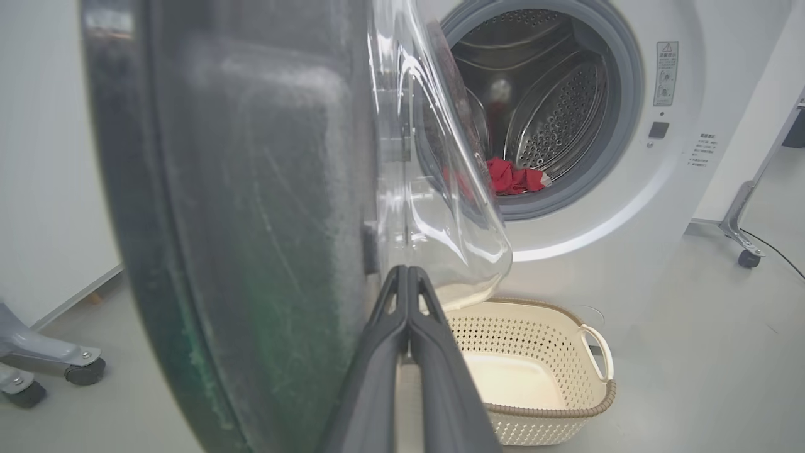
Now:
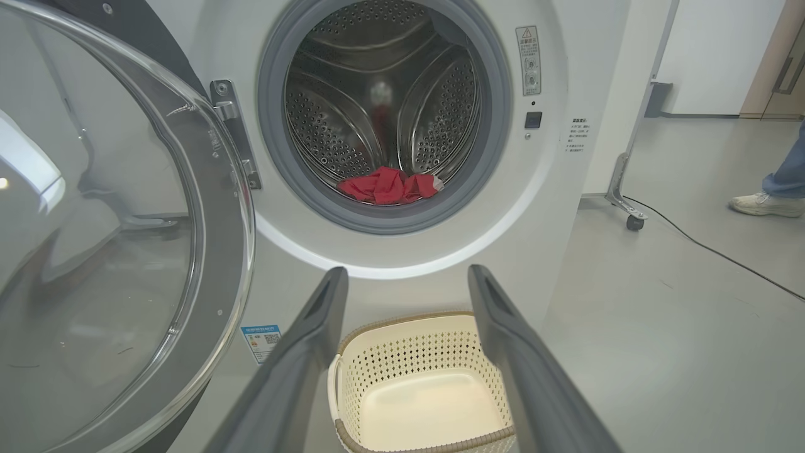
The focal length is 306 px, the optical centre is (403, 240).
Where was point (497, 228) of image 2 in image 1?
[598, 230]
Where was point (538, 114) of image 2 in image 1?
[665, 125]
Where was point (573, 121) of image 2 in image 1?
[701, 135]
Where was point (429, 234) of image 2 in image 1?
[529, 226]
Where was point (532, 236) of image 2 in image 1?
[633, 244]
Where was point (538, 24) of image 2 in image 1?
[680, 40]
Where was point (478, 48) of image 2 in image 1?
[616, 58]
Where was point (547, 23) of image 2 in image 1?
[690, 40]
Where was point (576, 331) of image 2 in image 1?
[657, 356]
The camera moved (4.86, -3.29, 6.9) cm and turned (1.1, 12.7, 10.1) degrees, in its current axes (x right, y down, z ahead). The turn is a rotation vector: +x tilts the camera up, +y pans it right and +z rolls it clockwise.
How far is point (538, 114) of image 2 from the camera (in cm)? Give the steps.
Same point in image 1: (665, 125)
Lens distortion: too large to triangulate
Depth by eye ≈ 40.2 cm
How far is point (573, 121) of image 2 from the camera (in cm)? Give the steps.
Same point in image 1: (701, 135)
Lens distortion: too large to triangulate
Depth by eye ≈ 39.7 cm
